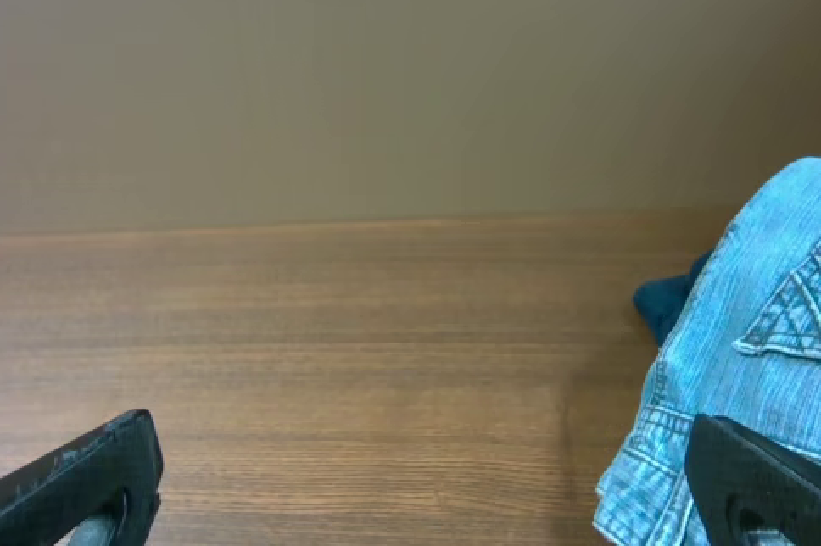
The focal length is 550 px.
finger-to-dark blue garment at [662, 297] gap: 365mm
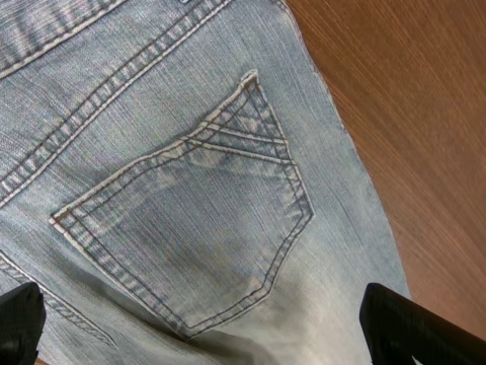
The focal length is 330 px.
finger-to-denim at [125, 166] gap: 119mm
